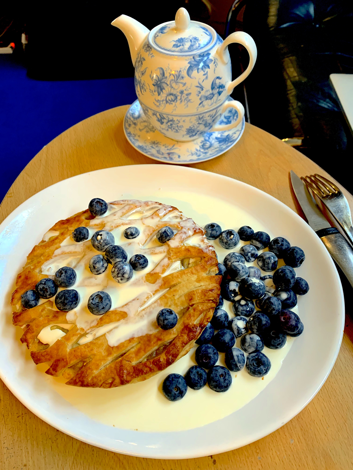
Operator: Which is the bigger of the two objects in reality, the teapot lid or the saucer?
Robot: The saucer.
Operator: distance from the teapot lid located at column 182, row 35 to the saucer located at column 175, row 147?
Robot: About 4.5in.
Operator: Which of the saucer and the teapot lid is at the greater distance from the camera?
Robot: The saucer.
